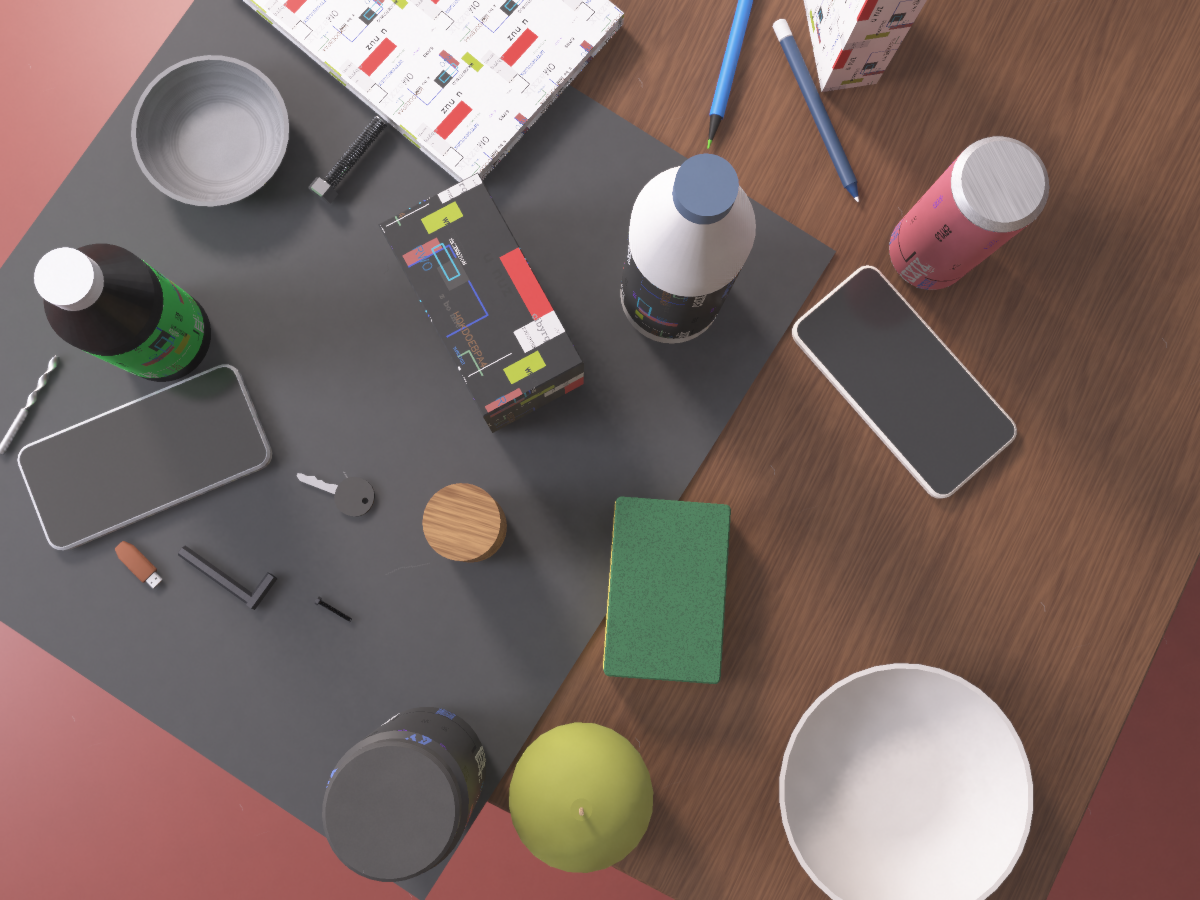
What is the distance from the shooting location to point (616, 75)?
76.6 centimetres

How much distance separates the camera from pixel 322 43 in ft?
2.444

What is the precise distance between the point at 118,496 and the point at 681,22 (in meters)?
0.471

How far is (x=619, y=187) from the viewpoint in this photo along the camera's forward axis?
75.5cm

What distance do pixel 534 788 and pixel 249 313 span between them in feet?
1.130

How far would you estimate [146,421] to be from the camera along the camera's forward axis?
72.4 centimetres

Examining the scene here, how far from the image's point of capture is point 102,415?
724mm

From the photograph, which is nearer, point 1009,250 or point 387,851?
point 387,851

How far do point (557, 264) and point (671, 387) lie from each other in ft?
0.353

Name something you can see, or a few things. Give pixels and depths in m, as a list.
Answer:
- box [485,302]: 0.669 m

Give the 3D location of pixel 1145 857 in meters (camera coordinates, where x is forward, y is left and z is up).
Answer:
(1.364, -0.637, -0.476)

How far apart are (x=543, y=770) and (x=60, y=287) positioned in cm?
36.1

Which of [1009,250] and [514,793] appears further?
[1009,250]

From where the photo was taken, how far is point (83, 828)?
1345 millimetres

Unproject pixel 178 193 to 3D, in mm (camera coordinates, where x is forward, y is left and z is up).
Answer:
(731, 264, 160)

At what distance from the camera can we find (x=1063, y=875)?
1360 millimetres

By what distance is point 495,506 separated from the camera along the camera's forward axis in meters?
0.669

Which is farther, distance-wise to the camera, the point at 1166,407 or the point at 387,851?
the point at 1166,407
